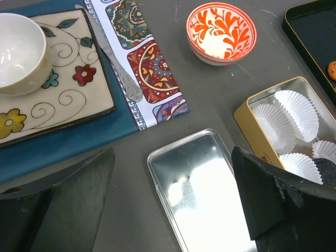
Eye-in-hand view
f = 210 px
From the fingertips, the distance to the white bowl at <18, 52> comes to 317mm.
